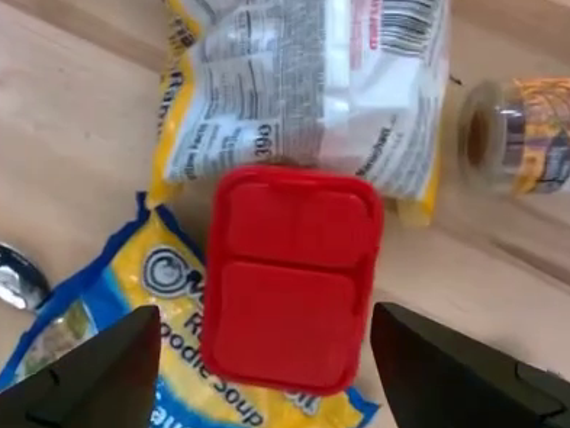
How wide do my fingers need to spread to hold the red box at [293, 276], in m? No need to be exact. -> 0.05 meters
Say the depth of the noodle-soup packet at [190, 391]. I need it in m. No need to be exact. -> 0.19 meters
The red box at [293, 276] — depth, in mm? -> 134 millimeters
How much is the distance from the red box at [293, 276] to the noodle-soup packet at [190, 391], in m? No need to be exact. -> 0.08 meters
